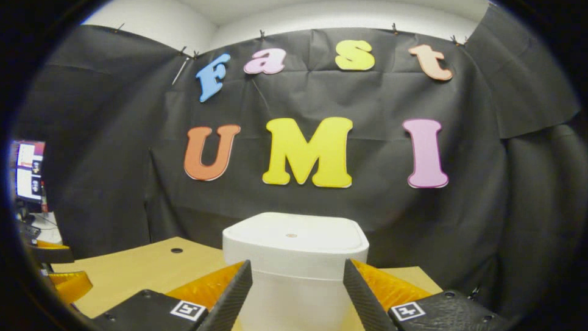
<question>Guess how far pixel [340, 38] is from the lens. I need it in centimetres.</question>
<answer>about 82.2 cm</answer>
<question>Guess how far pixel [395, 93] is from the lens. I need it in centimetres.</question>
<answer>about 70.0 cm</answer>
<question>Guess how far pixel [331, 244] is from the lens. I need it in centimetres.</question>
<answer>about 22.4 cm</answer>
<question>Guess how far pixel [448, 102] is from the lens. I need it in centimetres.</question>
<answer>about 58.4 cm</answer>
<question>Guess how far pixel [318, 36] is from the lens. I need it in centimetres.</question>
<answer>about 86.9 cm</answer>
<question>Guess how far pixel [228, 256] is from the lens. I need it in centimetres.</question>
<answer>about 22.7 cm</answer>
<question>Tell me how far into the scene pixel [330, 94] sits, measured from the camera. I need it in centimetres.</question>
<answer>about 78.2 cm</answer>
